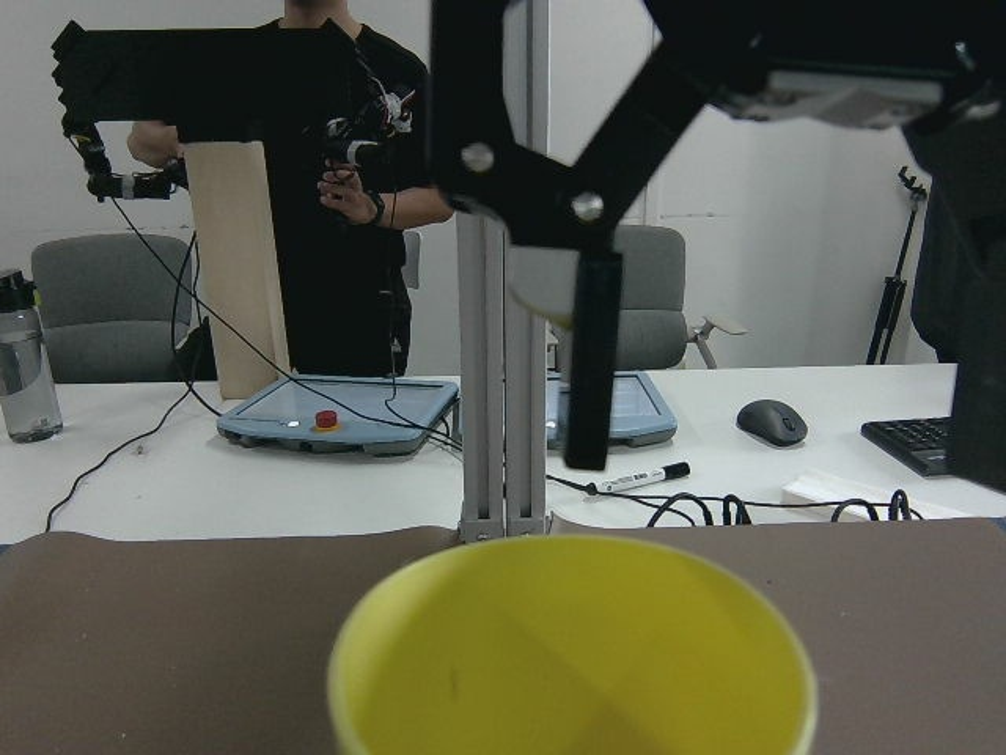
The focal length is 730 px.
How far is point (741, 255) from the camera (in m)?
2.576
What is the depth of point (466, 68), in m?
0.216
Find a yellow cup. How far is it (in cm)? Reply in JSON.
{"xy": [613, 645], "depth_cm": 15.1}
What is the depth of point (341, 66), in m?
1.061
